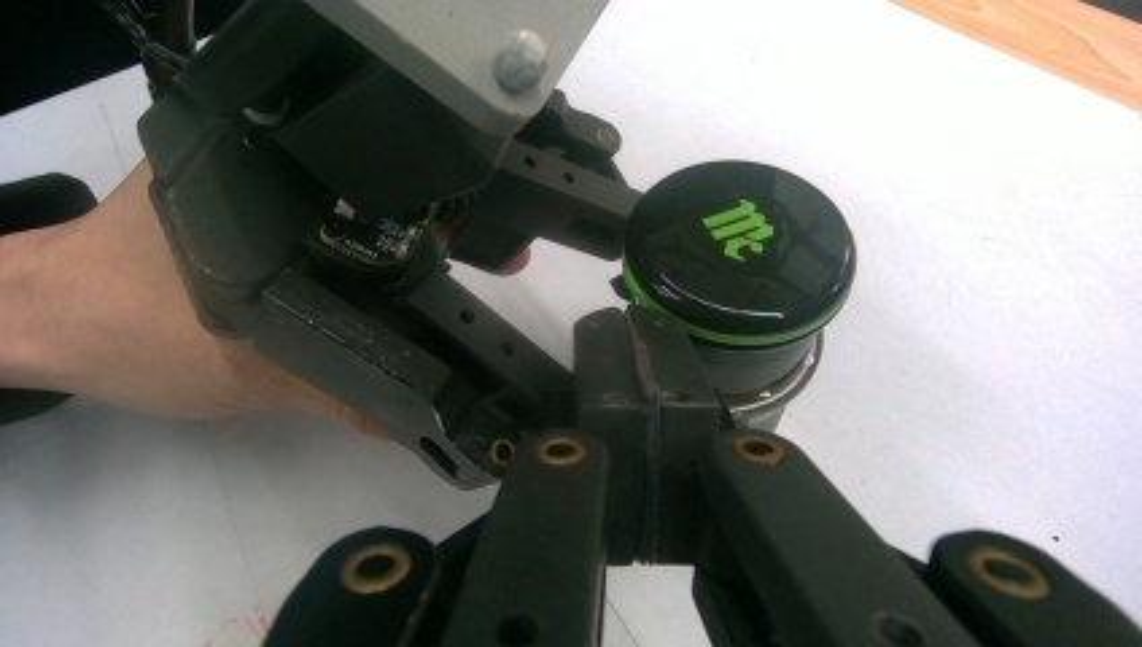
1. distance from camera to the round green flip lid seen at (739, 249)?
Roughly 4.0 in.
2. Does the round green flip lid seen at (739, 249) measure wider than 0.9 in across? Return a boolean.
True
